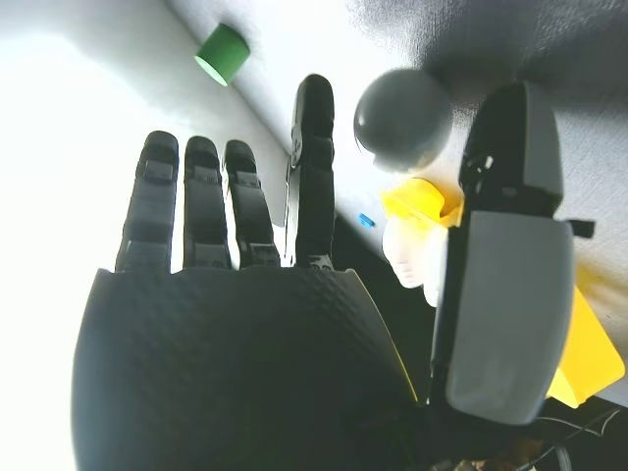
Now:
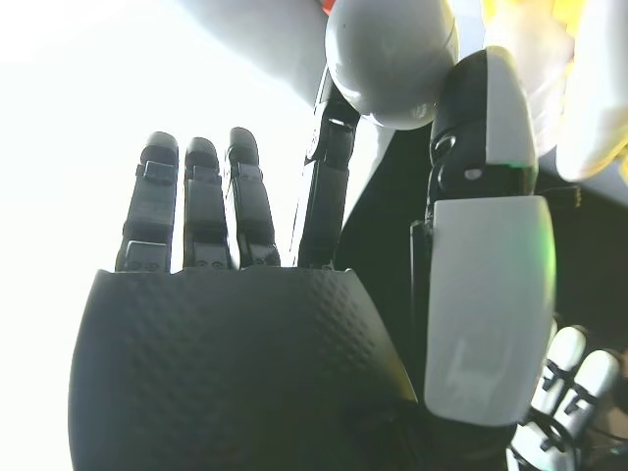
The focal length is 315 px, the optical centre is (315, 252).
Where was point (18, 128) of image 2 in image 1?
[36, 169]
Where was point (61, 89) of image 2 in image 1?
[87, 152]
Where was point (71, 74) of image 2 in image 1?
[101, 144]
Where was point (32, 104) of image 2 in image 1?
[58, 156]
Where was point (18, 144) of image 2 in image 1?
[28, 181]
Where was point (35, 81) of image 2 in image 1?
[70, 142]
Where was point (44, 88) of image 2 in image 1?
[75, 148]
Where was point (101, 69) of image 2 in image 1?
[126, 147]
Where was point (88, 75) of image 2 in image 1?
[114, 148]
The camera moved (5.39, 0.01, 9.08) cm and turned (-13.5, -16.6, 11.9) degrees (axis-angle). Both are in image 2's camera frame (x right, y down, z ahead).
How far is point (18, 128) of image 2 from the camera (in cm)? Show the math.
Match in image 1: (36, 169)
Lens distortion: too large to triangulate
Estimated depth ≈ 25.6 cm
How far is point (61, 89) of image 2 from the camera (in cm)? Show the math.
Match in image 1: (87, 152)
Lens distortion: too large to triangulate
Estimated depth ≈ 25.8 cm
